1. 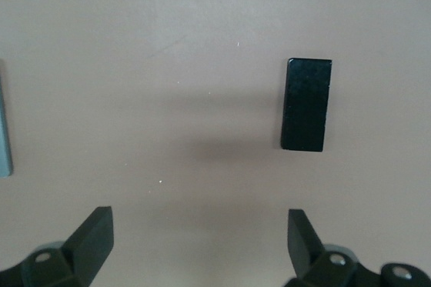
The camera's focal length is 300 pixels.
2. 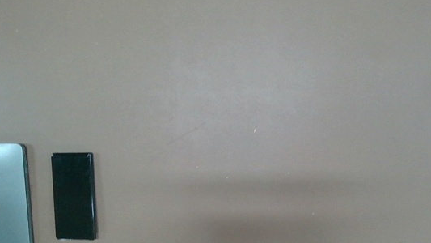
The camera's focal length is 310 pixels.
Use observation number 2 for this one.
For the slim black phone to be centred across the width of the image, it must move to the right.
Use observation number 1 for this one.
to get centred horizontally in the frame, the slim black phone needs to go left.
